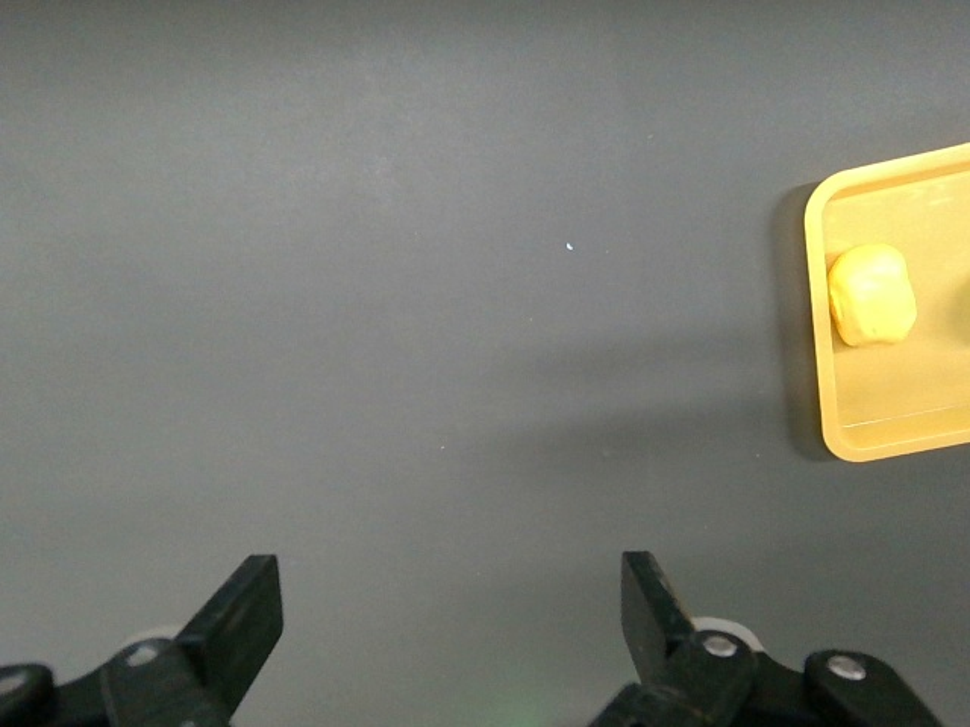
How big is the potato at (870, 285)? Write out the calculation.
Real size ≈ 8.4 cm
Edge pixels: (865, 244), (878, 342)
Size in the image = √((878 - 865)² + (342 - 244)²) = 99 px
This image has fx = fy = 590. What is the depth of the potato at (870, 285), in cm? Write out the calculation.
Depth = focal length · real size / size in the image = 590 · 8.4 / 99 = 50.1 cm
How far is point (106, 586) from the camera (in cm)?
62.4
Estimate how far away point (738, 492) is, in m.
0.58
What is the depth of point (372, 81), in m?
0.50
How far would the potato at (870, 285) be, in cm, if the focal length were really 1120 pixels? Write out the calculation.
Depth = focal length · real size / size in the image = 1120 · 8.4 / 99 = 95.0 cm
